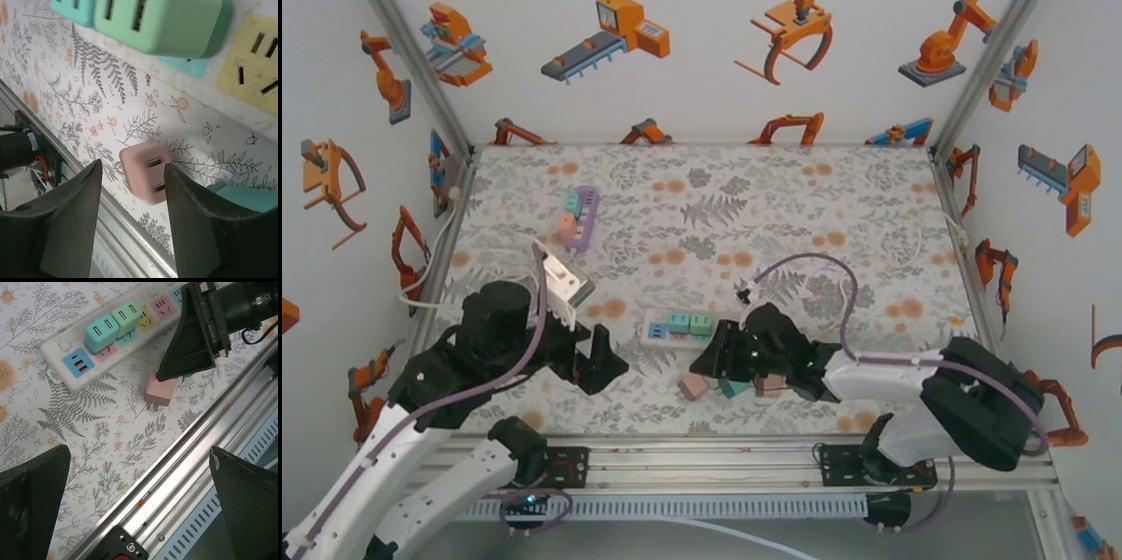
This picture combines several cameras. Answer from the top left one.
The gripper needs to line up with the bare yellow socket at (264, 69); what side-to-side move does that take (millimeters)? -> 56 millimeters right
